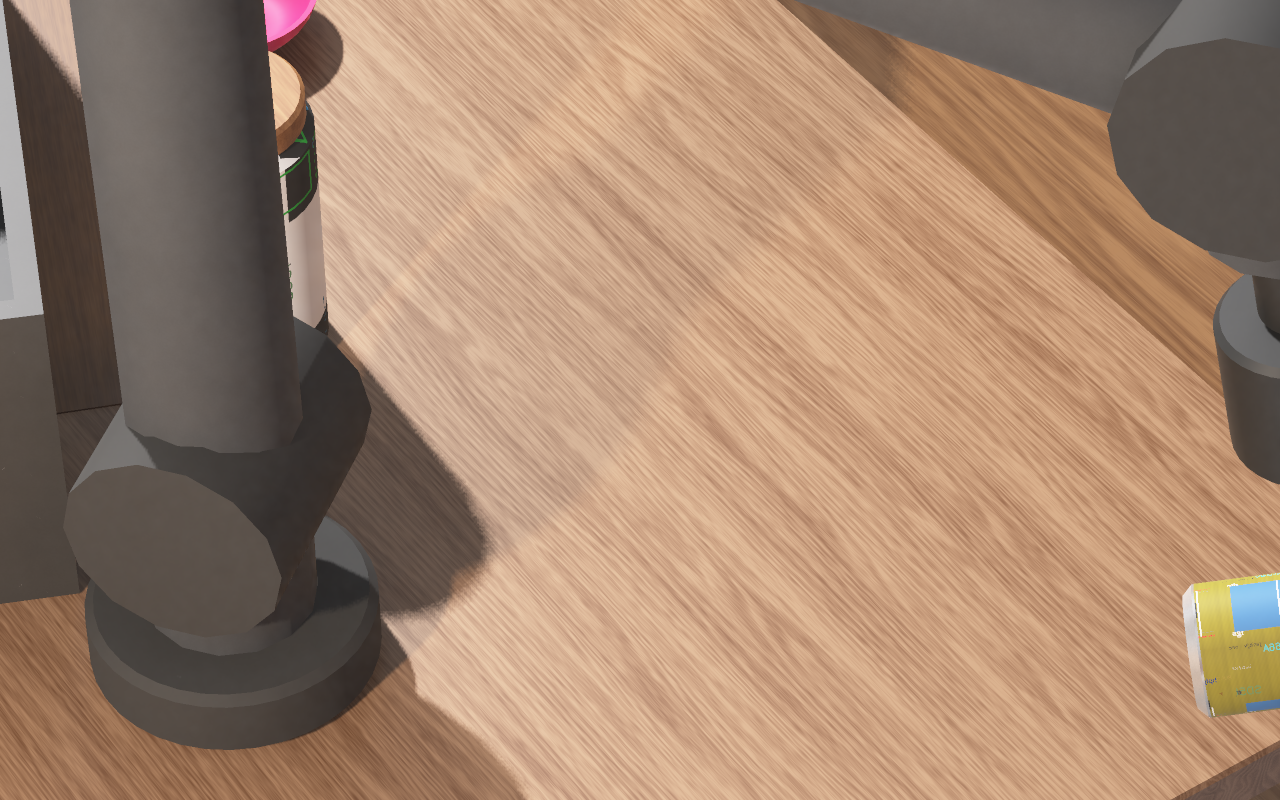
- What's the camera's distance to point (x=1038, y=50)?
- 1.58 meters
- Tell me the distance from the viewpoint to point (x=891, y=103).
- 2.27 meters
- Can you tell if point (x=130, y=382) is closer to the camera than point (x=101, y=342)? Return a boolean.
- true
